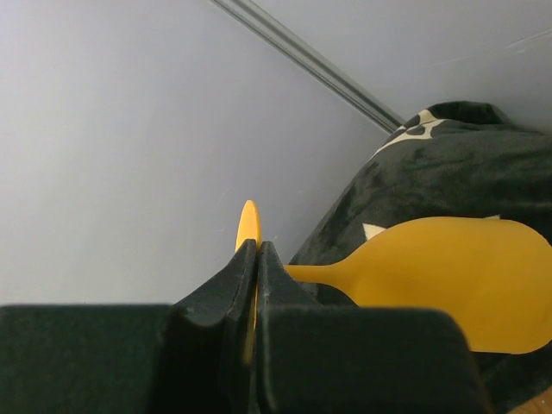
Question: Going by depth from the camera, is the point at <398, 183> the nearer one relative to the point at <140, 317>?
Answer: no

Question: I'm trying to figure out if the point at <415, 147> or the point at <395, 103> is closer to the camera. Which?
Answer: the point at <415, 147>

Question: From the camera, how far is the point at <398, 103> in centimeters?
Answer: about 62.0 cm

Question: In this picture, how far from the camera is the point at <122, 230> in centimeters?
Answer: about 60.5 cm

